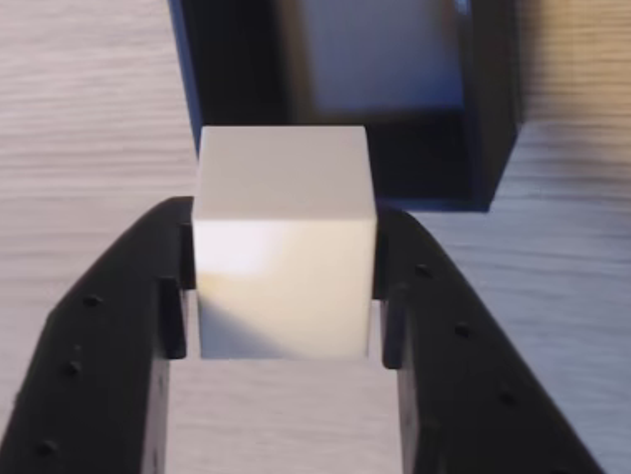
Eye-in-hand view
**I want to know how far the spot at column 562, row 270 is from the camera. Give it in m. Answer in JSON.**
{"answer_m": 0.185}

**Which is at a greater distance from the camera, the spot at column 580, row 7 or the spot at column 39, row 60? Answer in JSON.**
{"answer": "spot at column 39, row 60"}

**From where this photo was taken, how far away is the spot at column 39, row 62? Give it in m. Answer in JSON.**
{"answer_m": 0.201}

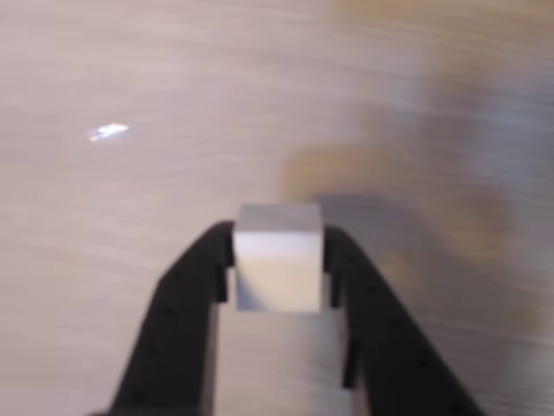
**I want to know how far the spot at column 134, row 118 is from the camera. Give it in m. Answer in JSON.**
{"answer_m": 0.173}

**From where this photo was taken, how far away is the spot at column 65, row 297? Give it in m. Answer in JSON.**
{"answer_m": 0.185}

